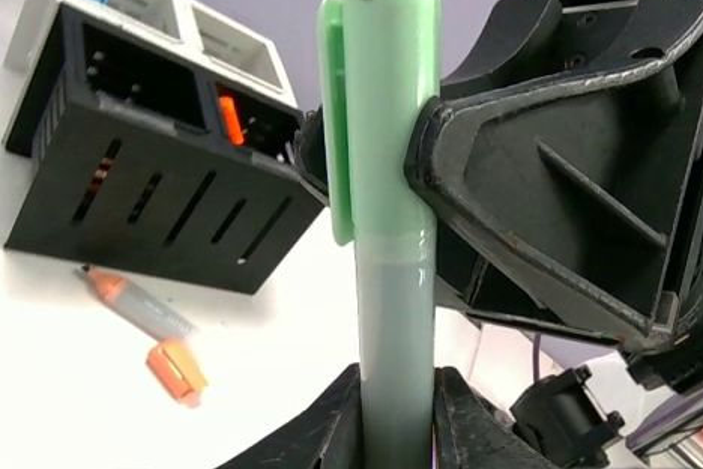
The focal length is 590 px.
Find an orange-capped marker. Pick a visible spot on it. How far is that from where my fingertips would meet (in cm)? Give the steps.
Where the fingertips would meet: at (401, 375), depth ≈ 14.9 cm
Orange-capped marker: at (171, 361), depth ≈ 40.2 cm
Forward = object depth - fingertip depth = 40.2 - 14.9 = 25.3 cm
Right of the fingertips ≈ -16.8 cm
Down from the fingertips ≈ 1.8 cm
Distance = √(forward² + right² + down²) = √(25.3² + (-16.8)² + 1.8²) = 30.4 cm
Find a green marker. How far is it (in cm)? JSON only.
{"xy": [379, 35], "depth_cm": 8.7}
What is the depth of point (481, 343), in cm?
73.7
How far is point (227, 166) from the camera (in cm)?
39.7
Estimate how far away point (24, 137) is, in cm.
43.4
